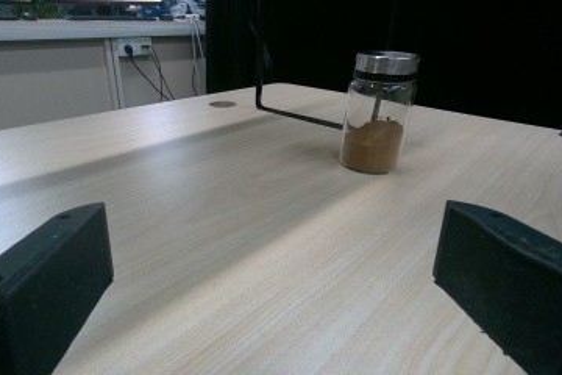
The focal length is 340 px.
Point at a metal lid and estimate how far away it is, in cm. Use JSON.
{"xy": [391, 63], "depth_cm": 28.5}
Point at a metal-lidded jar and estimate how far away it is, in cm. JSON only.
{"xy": [381, 88], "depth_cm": 29.6}
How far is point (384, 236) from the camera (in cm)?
23.8
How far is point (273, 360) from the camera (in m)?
0.151
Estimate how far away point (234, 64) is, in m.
1.583
